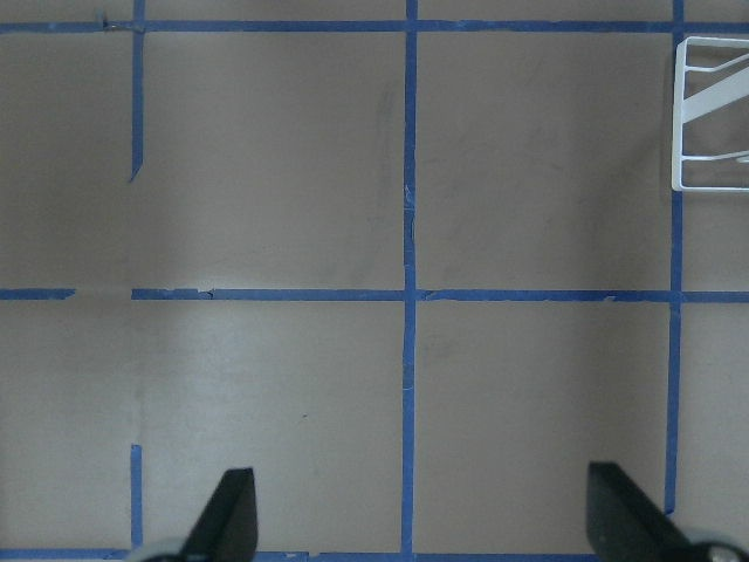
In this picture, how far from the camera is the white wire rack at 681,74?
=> 47.1cm
